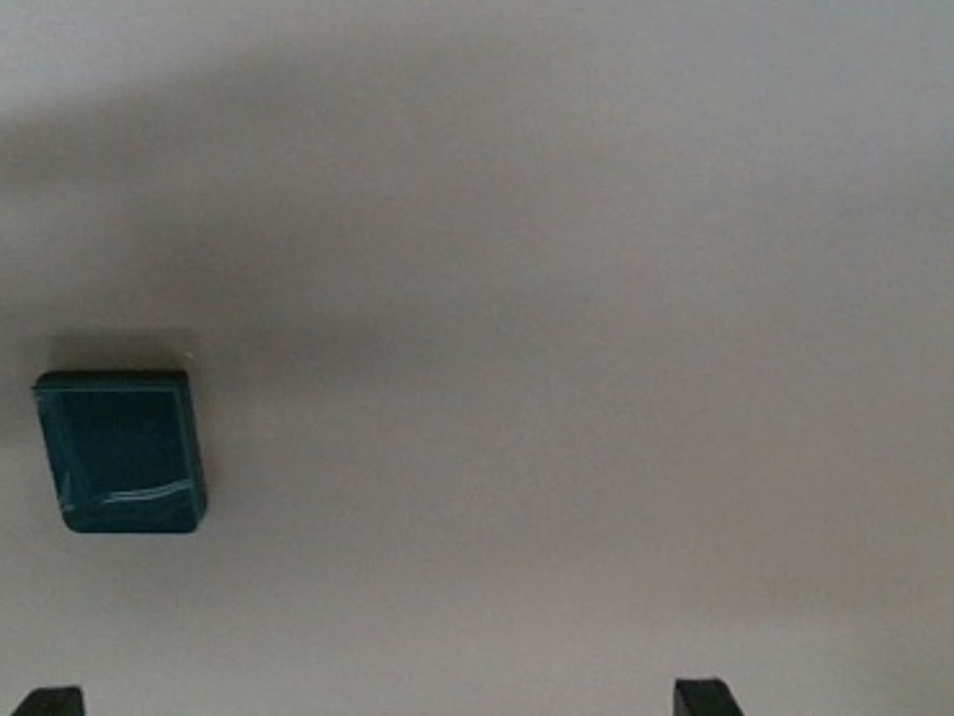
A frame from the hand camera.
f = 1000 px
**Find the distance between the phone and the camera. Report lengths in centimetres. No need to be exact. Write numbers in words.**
forty-seven centimetres

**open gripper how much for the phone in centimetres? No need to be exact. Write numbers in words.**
eight centimetres

